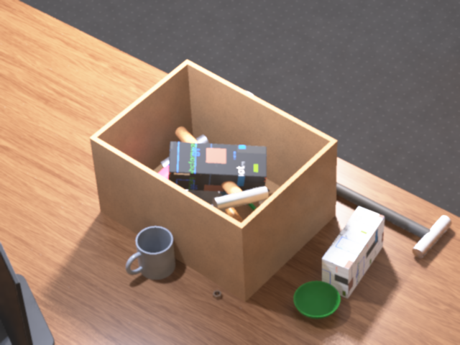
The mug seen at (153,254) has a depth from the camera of 9.9ft.
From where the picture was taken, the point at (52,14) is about 16.8ft away.
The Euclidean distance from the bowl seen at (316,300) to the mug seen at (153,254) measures 1.1ft.
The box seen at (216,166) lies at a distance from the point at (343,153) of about 5.3ft.
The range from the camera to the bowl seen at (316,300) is 9.9ft.
